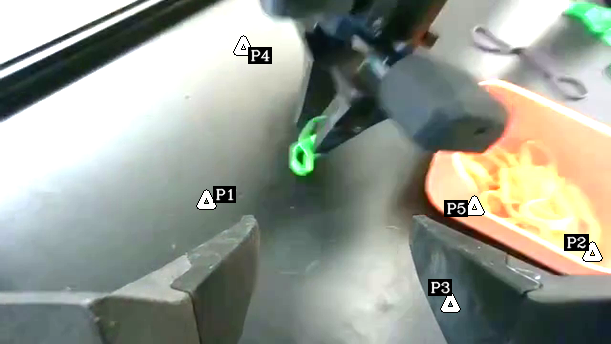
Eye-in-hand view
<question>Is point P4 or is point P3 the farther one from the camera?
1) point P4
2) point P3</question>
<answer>1) point P4</answer>
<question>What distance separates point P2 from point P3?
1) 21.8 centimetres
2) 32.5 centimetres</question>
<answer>1) 21.8 centimetres</answer>
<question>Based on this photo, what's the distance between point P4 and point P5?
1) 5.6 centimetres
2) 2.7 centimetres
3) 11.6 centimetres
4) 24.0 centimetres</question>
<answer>4) 24.0 centimetres</answer>
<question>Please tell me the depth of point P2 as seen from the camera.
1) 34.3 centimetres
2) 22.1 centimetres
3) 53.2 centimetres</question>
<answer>2) 22.1 centimetres</answer>
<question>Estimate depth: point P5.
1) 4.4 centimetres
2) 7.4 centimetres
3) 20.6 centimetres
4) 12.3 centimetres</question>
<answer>3) 20.6 centimetres</answer>
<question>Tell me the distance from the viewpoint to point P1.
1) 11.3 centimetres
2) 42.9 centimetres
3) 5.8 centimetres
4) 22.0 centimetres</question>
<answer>4) 22.0 centimetres</answer>
